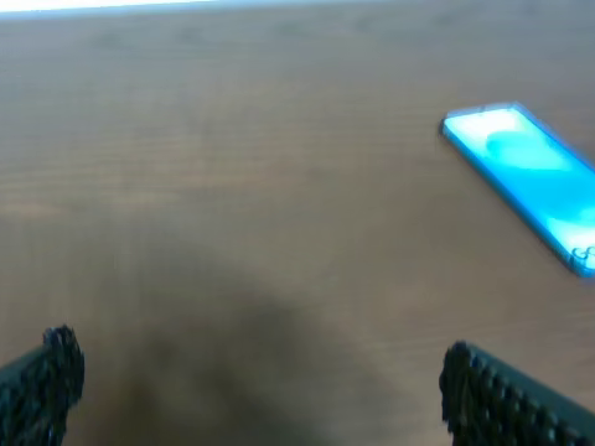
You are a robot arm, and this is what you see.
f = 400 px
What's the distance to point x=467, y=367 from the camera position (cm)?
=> 9.4 cm
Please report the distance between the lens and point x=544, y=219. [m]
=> 0.268 m
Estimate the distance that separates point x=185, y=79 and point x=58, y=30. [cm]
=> 18.3 cm
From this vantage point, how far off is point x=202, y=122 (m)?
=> 0.322 m
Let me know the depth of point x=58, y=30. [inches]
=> 16.4 in
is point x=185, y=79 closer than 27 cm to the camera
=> nope
